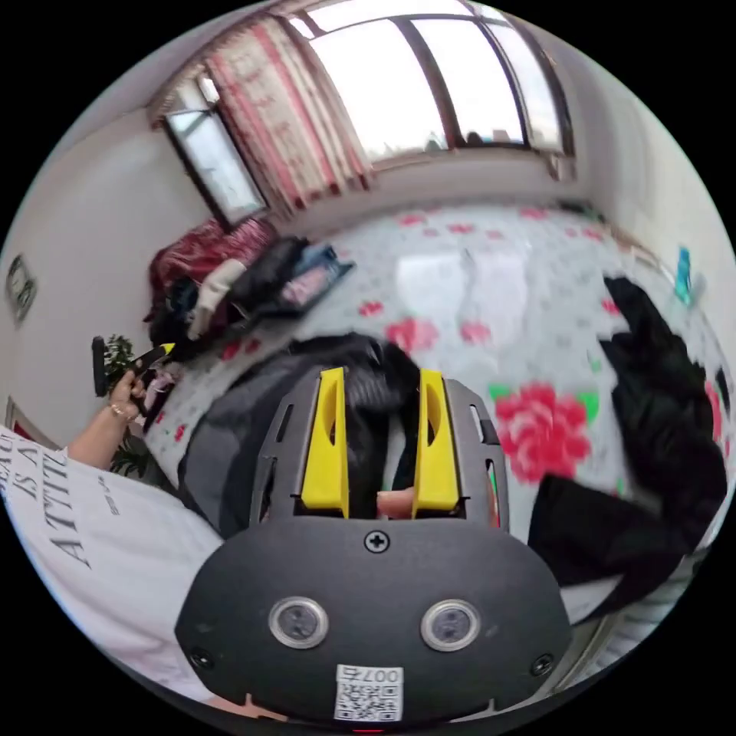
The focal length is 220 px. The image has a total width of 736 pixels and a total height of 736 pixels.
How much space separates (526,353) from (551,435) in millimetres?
175

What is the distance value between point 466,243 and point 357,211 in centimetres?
97.3

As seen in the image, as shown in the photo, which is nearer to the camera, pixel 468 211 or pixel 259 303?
pixel 259 303

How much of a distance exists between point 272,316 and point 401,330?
20.88 inches

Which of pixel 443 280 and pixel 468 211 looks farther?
pixel 468 211

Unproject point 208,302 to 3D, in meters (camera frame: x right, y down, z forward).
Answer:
(-0.596, -0.273, 0.637)

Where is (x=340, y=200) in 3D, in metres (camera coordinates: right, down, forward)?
(-0.210, -1.227, 1.206)

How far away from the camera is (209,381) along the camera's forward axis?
664mm

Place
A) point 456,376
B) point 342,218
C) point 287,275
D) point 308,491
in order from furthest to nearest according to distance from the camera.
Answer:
point 342,218
point 287,275
point 456,376
point 308,491

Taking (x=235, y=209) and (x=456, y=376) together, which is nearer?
(x=456, y=376)

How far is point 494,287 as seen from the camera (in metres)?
0.509

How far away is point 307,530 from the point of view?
0.045 meters

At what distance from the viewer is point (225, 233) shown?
3.892 feet

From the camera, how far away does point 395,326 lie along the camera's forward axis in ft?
1.709

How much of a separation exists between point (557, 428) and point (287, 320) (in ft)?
2.591

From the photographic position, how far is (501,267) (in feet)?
1.840

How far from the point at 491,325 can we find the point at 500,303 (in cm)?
9.1

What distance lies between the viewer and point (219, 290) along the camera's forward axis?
2.195 ft

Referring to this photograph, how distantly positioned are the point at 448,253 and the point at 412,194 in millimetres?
855

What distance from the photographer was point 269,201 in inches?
48.56

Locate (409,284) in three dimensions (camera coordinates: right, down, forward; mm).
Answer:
(119, -284, 621)

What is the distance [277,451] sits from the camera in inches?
2.86

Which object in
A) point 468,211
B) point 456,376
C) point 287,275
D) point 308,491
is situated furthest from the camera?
point 468,211
